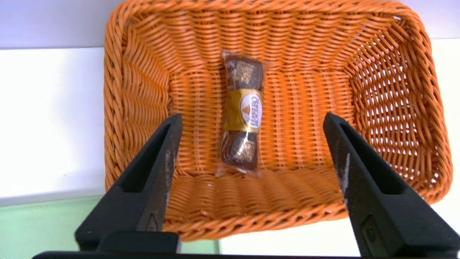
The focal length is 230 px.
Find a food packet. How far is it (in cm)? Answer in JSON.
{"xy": [245, 68], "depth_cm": 24.0}
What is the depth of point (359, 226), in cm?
8.4
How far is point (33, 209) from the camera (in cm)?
23.5
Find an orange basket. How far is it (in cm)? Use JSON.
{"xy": [345, 48], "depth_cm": 26.4}
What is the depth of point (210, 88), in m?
0.271
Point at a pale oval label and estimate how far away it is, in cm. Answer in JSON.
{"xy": [251, 101], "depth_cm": 23.2}
